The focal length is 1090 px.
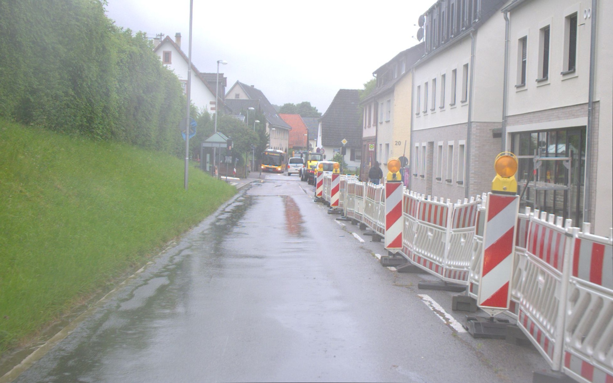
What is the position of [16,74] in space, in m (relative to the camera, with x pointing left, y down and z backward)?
(6.28, -2.46, -23.89)

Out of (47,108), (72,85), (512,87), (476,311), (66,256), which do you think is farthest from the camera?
(512,87)

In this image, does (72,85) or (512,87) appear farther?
(512,87)

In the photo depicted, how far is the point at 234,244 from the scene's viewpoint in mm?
16810

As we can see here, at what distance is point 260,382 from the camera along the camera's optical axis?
7.68 meters

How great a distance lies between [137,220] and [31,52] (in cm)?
751

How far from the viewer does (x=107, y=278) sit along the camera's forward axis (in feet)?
41.5

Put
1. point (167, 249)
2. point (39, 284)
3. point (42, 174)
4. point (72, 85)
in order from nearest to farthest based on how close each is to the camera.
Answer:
point (39, 284) < point (42, 174) < point (167, 249) < point (72, 85)

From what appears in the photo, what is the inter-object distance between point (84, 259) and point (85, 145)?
15.3 m

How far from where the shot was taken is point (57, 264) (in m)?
11.7

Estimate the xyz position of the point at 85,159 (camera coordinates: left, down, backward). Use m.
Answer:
(4.79, -0.62, -23.91)

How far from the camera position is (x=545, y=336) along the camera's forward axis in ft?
27.7

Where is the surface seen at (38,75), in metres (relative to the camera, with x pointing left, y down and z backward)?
(6.23, -2.62, -25.63)

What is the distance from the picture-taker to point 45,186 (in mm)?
16889

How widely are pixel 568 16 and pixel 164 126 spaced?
2944 centimetres

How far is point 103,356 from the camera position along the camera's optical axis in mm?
8588

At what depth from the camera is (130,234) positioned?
17174 mm

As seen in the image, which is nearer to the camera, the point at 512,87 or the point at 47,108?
the point at 47,108

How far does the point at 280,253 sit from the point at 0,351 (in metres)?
9.38

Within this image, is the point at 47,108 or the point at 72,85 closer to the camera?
the point at 47,108

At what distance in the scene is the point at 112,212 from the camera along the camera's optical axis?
1865cm

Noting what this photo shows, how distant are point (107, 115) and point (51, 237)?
70.1ft

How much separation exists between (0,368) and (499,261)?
4405 millimetres
